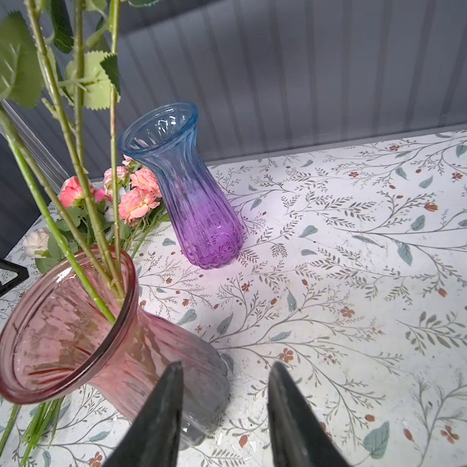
Input: Counting items across the picture from one side, which side, right or left, should you count from for the pink vase @ (61, 347) to be counted after the blue-to-purple vase @ (181, 182)?
Output: Right.
Input: If the camera pans steadily, which direction, right or left, makes the pink vase @ (61, 347) drop out of view soonest?
Output: Right.
Input: To push the small pink rose @ (139, 201) away from the gripper, which side of it should your hand go on, right or left, as seen from the camera?
Output: Right.
Input: A horizontal line sweeps up the photo from the bottom edge. Which of the pink vase @ (61, 347) or the small pink rose @ (139, 201) does it touch first?
Output: The pink vase.
Input: With only the camera's flash as light, would the pink vase @ (61, 347) receive less flash light than the small pink rose @ (139, 201)?
Output: No.
Input: With x growing to the right, is centre_x minus the small pink rose @ (139, 201)'s x less than zero?
Output: No.
